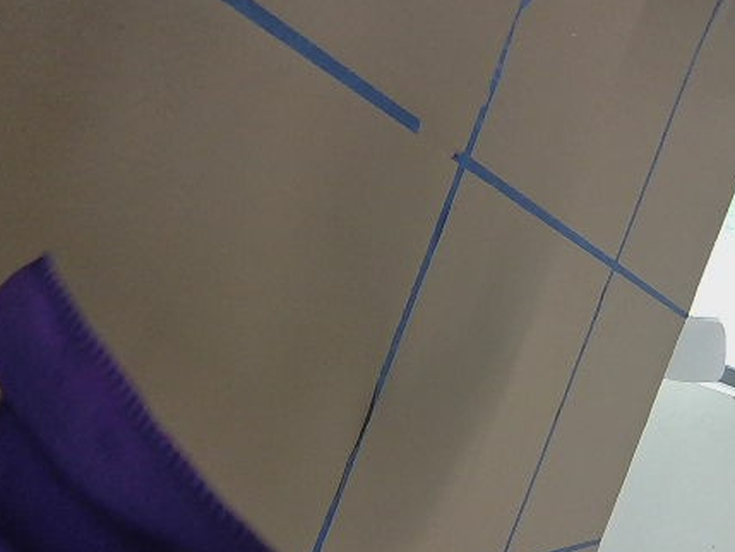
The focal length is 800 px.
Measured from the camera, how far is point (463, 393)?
0.759m

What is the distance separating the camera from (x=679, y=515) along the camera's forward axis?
2.258m

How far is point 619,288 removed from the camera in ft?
3.297

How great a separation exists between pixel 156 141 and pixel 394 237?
0.738 feet

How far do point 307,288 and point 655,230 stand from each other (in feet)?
2.175

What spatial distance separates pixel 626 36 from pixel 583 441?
0.550 metres

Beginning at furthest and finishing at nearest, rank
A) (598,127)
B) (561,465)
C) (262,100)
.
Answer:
1. (561,465)
2. (598,127)
3. (262,100)

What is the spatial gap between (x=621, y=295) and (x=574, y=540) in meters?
0.411

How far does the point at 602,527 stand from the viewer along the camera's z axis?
4.190ft

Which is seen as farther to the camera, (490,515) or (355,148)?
(490,515)

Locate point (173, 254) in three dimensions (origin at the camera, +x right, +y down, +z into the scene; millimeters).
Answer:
(-106, -12, 448)

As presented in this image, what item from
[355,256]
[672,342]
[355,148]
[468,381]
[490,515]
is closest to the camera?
[355,148]

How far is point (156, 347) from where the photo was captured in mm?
458

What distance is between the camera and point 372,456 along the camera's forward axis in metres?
0.669

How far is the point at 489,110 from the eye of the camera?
645mm

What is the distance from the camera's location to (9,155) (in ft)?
1.192

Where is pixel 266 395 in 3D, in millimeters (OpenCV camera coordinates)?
(-68, 80, 541)

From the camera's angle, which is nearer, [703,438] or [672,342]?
[672,342]

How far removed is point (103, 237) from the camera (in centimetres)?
41.1

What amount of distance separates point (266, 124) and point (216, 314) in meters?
0.116

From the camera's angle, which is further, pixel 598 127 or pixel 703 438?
pixel 703 438

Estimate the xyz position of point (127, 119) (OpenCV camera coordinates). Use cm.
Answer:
(-11.6, -7.6, 40.2)

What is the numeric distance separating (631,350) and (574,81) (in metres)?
0.512
